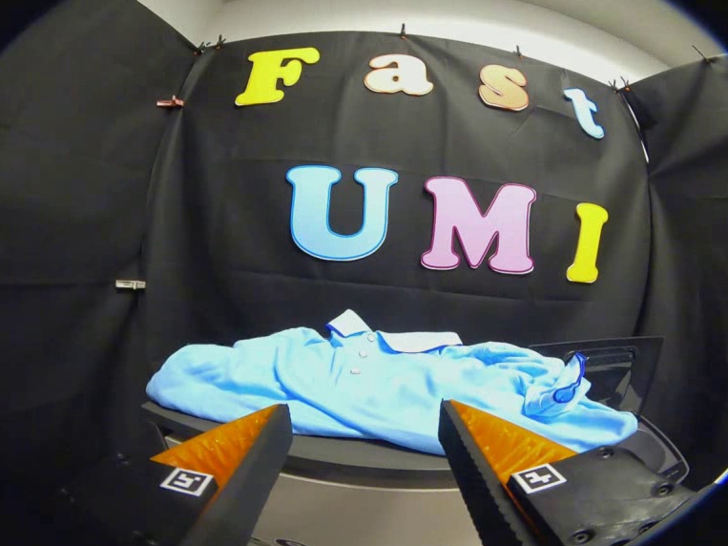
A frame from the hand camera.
The estimated distance from the light blue polo shirt at <370, 387> to the spot at <138, 99> is 1220 millimeters.
The camera is separated from the spot at <156, 94> by 765 millimeters.
The straight-line distance between the washing machine at <322, 453> and the spot at <328, 75> is 1204 millimeters.
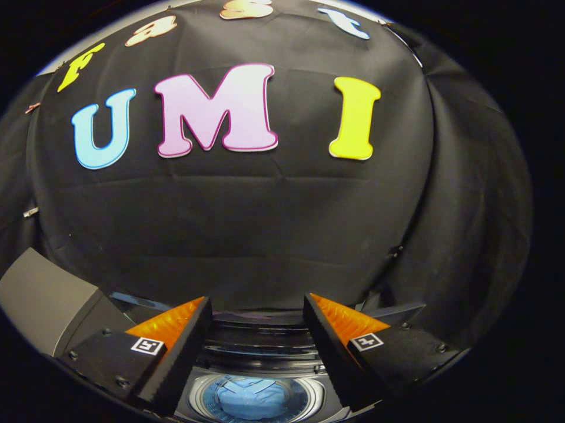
The estimated distance from the spot at <270, 262> to the spot at <132, 241> is 566 millimeters.
The camera is separated from the spot at <278, 150> by 538 millimeters.
The straight-line distance between the spot at <278, 150> and the spot at <199, 184> is 265 millimeters.
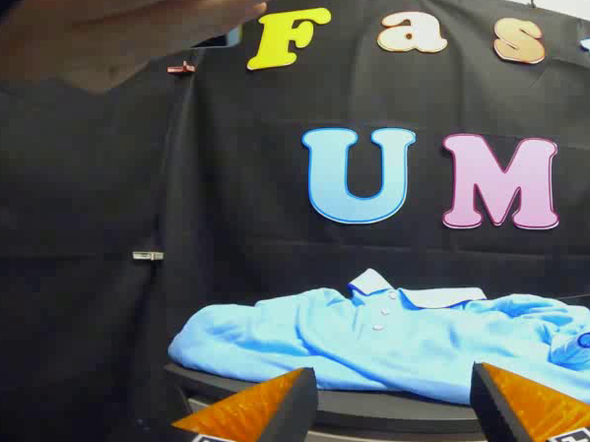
The estimated distance from the spot at <413, 286> to the washing machine at <387, 410> is 754 millimeters.
The camera is separated from the washing machine at <387, 410> by 172 millimeters.
The straight-line distance between the spot at <123, 283> and the spot at <562, 141> is 1535 millimeters.
